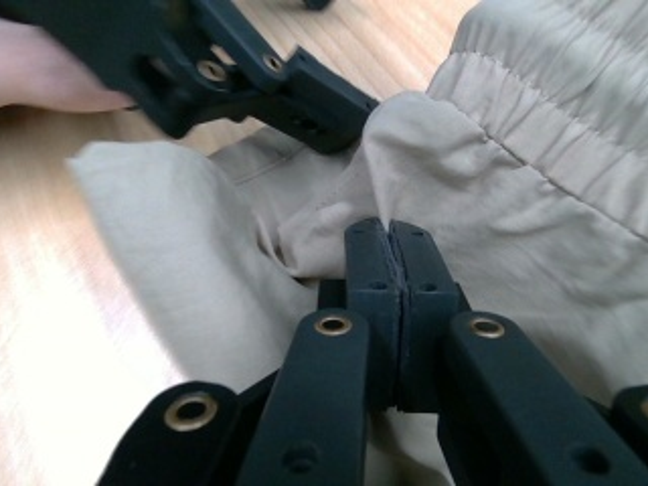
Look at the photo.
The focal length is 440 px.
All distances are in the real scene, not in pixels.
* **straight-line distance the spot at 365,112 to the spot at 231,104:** 4 cm
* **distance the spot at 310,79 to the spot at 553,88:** 9 cm
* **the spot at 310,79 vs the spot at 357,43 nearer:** The spot at 310,79
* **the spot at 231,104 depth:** 12 cm
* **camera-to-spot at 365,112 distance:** 13 cm
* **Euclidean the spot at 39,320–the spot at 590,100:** 19 cm
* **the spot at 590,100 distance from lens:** 15 cm
